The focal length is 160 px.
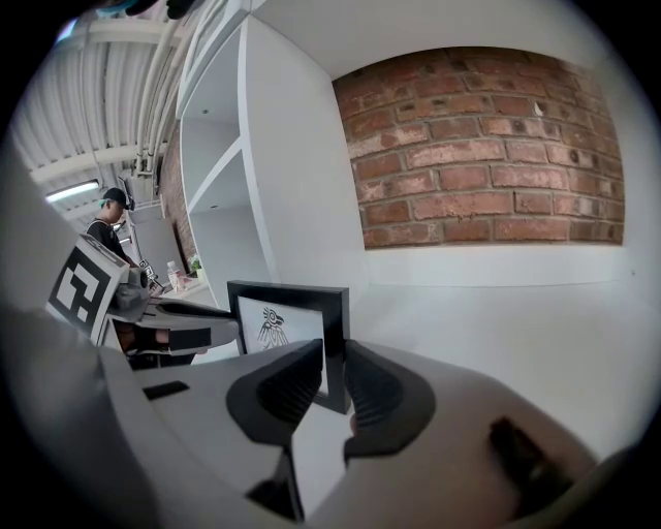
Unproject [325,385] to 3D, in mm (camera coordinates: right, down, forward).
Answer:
(-7, 108, 117)

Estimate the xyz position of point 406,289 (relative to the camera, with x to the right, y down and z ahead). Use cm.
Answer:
(14.8, 5.4, 29.9)

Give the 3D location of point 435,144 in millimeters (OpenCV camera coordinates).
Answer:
(228, -268, 263)

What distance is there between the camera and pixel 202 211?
0.267 m

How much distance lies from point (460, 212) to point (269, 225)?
0.387 metres

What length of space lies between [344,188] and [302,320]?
0.227 m

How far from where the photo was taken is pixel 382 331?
20.6 cm

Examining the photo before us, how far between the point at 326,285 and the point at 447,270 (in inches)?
9.39

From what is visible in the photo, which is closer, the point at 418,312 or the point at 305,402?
the point at 305,402

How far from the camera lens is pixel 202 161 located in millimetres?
258

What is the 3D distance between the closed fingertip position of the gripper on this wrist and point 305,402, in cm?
4.7

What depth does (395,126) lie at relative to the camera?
287 millimetres

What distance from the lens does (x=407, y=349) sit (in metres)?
0.164

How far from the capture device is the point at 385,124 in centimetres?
29.4

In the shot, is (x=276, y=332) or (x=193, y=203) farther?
(x=193, y=203)

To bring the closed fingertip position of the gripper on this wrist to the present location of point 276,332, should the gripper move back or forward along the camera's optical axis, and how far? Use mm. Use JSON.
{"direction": "forward", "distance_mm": 29}

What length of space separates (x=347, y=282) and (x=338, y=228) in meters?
0.090

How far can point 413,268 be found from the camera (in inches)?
11.72

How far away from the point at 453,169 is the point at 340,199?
0.276 meters

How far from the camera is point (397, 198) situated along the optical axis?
13.71 inches

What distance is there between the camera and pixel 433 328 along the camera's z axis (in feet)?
0.606

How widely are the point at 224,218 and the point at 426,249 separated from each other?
44.7 centimetres

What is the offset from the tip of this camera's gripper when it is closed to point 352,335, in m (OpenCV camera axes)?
(0.034, 0.049, 0.103)

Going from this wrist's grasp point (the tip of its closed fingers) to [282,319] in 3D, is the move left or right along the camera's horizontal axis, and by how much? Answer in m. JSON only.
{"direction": "left", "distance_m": 0.040}

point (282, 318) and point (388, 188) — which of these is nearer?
point (282, 318)

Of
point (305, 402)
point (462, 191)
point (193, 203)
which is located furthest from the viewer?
point (462, 191)

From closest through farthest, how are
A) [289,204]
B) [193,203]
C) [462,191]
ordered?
1. [289,204]
2. [193,203]
3. [462,191]
